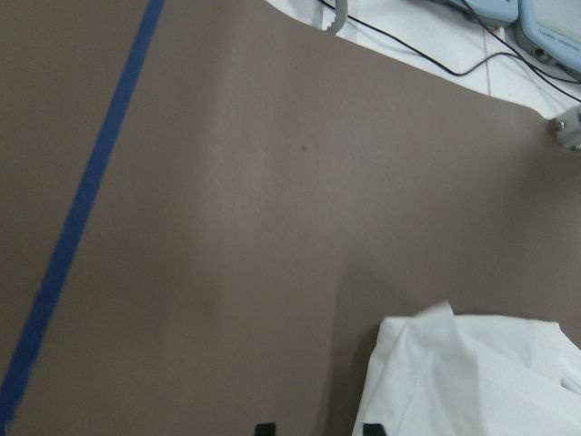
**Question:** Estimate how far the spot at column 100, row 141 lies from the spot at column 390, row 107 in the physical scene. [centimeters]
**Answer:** 21.6 centimeters.

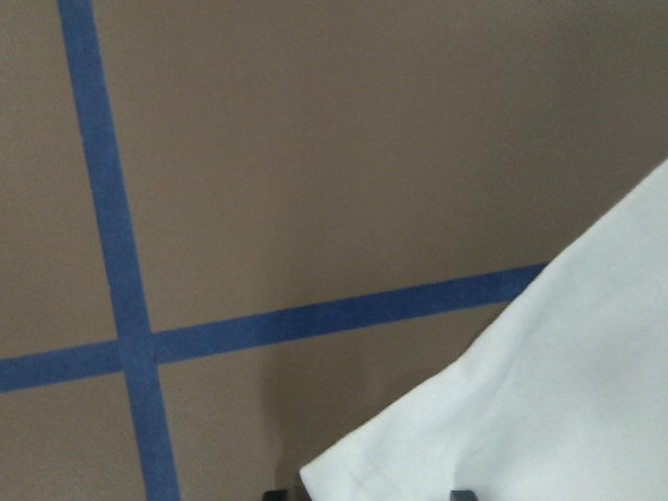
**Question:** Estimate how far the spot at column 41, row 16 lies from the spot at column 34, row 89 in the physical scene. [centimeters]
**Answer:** 2.2 centimeters.

